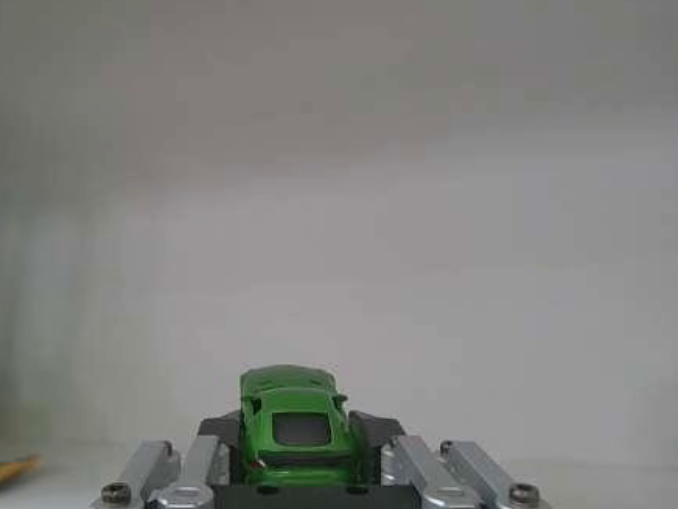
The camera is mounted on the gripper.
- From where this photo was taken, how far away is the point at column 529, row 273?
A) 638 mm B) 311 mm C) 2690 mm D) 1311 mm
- B)
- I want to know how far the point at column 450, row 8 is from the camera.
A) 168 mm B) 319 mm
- B)
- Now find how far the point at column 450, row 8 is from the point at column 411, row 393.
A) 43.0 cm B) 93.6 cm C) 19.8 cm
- C)
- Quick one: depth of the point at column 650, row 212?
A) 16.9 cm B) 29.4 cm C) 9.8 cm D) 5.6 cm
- B)
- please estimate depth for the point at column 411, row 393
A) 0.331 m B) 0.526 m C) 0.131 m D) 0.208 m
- A)
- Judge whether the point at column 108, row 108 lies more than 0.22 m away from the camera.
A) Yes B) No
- A)
